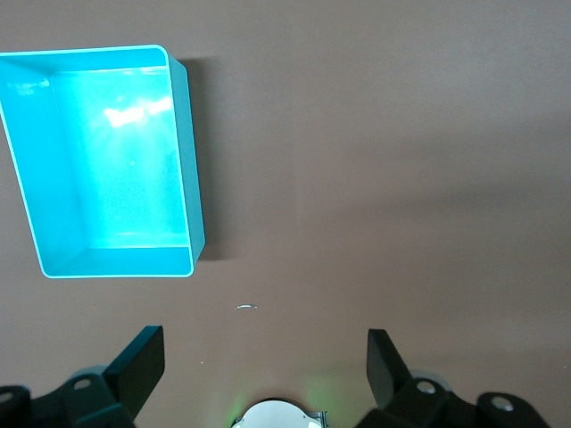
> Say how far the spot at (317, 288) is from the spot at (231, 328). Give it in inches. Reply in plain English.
In the real scene, the spot at (317, 288) and the spot at (231, 328) are separated by 7.2 inches, point to point.
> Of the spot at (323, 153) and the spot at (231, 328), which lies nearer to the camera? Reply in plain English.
For the spot at (323, 153) versus the spot at (231, 328), closer to the camera is the spot at (323, 153).
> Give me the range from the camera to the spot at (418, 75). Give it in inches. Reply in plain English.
As far as I can tell, the spot at (418, 75) is 20.5 inches from the camera.
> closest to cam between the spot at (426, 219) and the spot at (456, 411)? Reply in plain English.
Of the spot at (426, 219) and the spot at (456, 411), the one in front from the camera's view is the spot at (456, 411).
